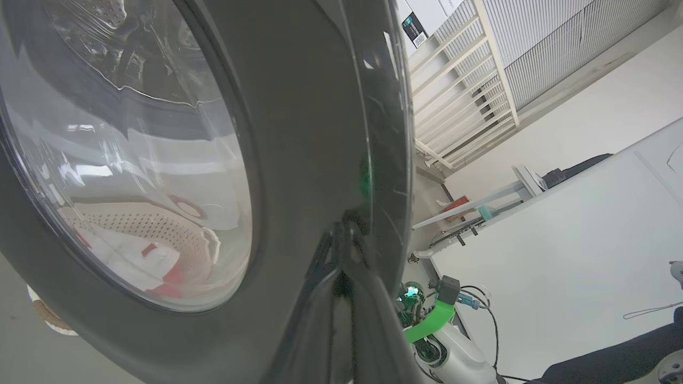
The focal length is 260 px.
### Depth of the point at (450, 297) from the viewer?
0.52 m

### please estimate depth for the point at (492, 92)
2.08 m

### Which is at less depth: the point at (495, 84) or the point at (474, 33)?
the point at (474, 33)

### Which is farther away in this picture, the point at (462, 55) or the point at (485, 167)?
the point at (485, 167)

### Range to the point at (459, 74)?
1.89 m

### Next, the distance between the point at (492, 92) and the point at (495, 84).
0.08 m

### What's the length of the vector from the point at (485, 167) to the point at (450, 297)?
2.41 m

